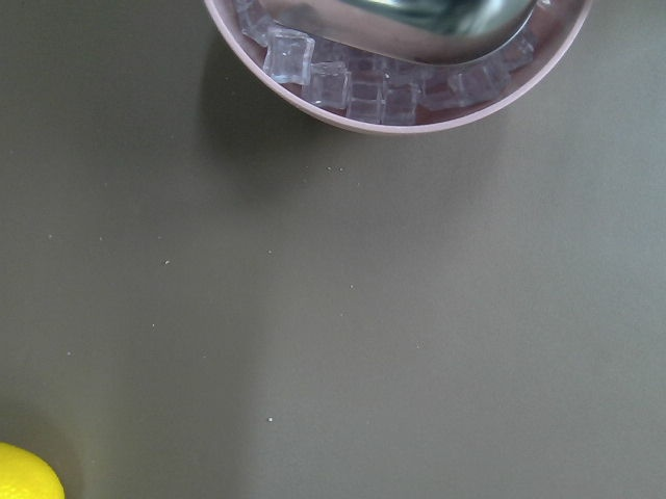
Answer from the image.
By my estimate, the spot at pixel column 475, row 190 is 33.4 cm from the camera.
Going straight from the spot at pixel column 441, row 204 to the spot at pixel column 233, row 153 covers 14.6 cm.
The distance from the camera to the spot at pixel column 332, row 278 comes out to 32.9 cm.
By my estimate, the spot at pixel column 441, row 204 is 33.3 cm from the camera.
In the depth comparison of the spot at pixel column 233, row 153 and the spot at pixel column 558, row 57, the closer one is the spot at pixel column 558, row 57.
